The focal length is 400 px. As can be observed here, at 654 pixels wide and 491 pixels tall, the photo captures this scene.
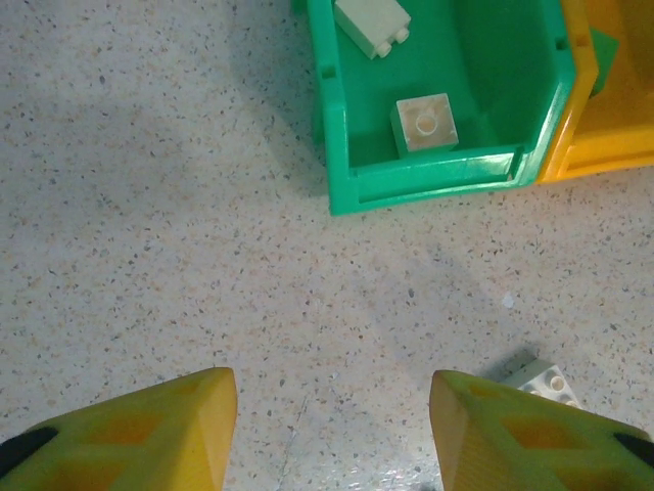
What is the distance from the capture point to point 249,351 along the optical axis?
23.6cm

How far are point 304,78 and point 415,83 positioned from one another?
7.3 centimetres

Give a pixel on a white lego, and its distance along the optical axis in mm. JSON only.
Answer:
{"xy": [545, 377], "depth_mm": 230}

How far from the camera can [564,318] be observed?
25.5cm

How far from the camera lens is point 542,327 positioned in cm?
25.3

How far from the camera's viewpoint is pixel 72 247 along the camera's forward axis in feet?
0.767

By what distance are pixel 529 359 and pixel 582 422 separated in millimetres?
208

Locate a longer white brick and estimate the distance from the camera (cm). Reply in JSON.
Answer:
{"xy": [372, 23], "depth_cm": 24.6}

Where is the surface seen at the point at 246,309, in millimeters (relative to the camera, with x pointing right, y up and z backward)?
(-48, -39, -239)

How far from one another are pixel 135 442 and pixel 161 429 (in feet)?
0.038

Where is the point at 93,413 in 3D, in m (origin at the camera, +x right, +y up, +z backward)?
(-0.040, -0.029, -0.068)

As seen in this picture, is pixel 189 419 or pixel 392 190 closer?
pixel 189 419

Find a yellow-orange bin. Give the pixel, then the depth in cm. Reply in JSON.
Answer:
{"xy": [603, 158], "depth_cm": 22.9}

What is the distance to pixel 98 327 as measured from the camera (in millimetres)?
230

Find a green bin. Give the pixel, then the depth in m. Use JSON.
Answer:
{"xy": [429, 182], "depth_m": 0.220}

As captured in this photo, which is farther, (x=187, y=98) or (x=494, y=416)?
(x=187, y=98)

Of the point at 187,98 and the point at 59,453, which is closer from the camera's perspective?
the point at 59,453

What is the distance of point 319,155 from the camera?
0.828 ft

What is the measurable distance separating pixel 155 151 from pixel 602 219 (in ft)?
0.963

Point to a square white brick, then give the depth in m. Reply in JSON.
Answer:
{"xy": [424, 123], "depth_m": 0.234}

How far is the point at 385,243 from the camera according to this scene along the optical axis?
250 millimetres

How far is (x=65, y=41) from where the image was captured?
246 millimetres

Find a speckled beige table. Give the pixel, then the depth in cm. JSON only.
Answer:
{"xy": [152, 204], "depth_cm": 24.0}
